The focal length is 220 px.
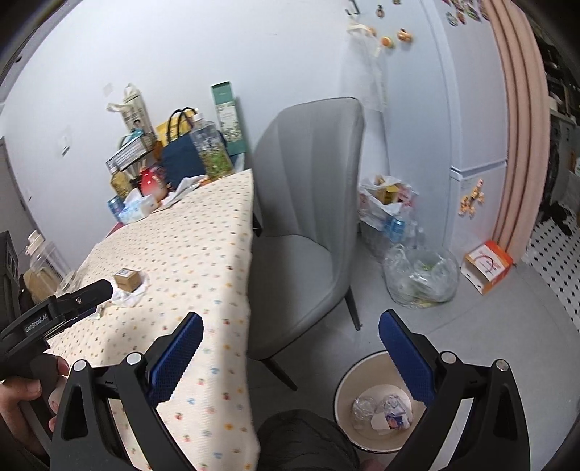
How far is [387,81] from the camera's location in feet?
2.401

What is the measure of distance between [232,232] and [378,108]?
39.37 inches

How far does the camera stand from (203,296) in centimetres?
26.4

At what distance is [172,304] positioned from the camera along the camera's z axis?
0.876 ft

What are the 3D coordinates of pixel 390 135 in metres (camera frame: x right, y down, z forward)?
(0.519, -0.580, 0.956)

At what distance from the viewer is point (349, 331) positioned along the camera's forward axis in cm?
92.8

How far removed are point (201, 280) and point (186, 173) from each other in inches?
22.50

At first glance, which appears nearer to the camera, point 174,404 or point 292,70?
point 174,404

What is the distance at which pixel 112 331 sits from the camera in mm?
251

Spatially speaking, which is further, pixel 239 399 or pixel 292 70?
pixel 292 70

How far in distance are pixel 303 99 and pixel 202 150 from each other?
611 mm

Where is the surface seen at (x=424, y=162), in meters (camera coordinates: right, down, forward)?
(0.594, -0.378, 0.801)

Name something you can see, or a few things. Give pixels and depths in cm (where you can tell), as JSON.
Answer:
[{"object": "grey chair", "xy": [308, 225], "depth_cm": 77.7}, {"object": "clear plastic bag", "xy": [420, 279]}, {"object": "round bin", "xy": [340, 384], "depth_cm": 40.4}, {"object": "orange box", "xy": [487, 266]}, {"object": "fridge", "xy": [471, 108]}]

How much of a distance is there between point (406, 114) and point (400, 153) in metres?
0.232

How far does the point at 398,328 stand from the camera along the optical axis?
0.283ft

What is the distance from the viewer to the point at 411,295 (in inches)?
34.55

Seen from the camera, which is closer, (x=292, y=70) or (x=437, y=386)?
(x=437, y=386)

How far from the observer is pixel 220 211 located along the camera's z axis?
0.456 metres
